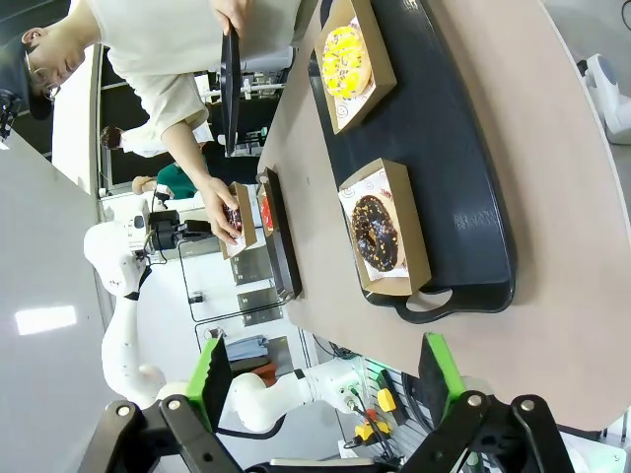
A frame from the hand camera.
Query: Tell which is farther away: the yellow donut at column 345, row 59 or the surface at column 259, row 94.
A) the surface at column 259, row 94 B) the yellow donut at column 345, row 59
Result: A) the surface at column 259, row 94
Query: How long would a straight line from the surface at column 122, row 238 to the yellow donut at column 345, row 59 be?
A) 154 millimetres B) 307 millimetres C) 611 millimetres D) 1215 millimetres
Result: C) 611 millimetres
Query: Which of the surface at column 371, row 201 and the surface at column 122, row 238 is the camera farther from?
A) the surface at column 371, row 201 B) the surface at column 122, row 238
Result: B) the surface at column 122, row 238
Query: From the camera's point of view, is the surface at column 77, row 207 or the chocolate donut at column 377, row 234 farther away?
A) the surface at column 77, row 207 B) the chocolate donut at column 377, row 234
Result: A) the surface at column 77, row 207
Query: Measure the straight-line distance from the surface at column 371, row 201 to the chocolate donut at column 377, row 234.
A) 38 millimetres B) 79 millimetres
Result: A) 38 millimetres
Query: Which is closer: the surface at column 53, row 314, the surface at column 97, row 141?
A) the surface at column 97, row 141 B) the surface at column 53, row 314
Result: B) the surface at column 53, row 314
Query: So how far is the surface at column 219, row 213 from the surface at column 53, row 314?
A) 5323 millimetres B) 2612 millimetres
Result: B) 2612 millimetres
